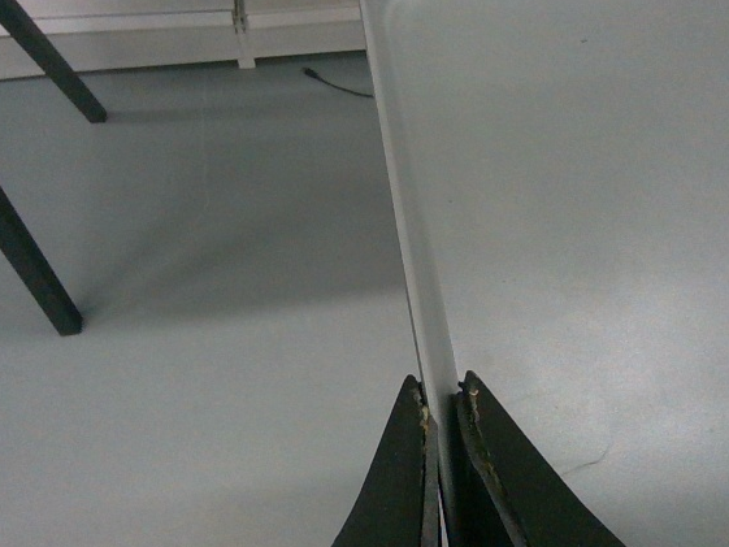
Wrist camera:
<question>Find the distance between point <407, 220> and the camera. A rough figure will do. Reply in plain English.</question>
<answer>The camera sees point <407, 220> at a depth of 13 centimeters.</answer>
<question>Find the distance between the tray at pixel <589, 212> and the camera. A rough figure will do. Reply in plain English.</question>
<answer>The camera sees the tray at pixel <589, 212> at a depth of 13 centimeters.</answer>
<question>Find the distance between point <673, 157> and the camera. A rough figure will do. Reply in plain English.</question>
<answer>The camera sees point <673, 157> at a depth of 13 centimeters.</answer>
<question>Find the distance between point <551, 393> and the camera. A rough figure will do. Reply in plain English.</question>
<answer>The camera sees point <551, 393> at a depth of 10 centimeters.</answer>
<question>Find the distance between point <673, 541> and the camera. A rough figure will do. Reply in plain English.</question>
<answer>The camera sees point <673, 541> at a depth of 9 centimeters.</answer>
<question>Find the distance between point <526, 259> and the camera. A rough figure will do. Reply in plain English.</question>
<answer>The camera sees point <526, 259> at a depth of 12 centimeters.</answer>
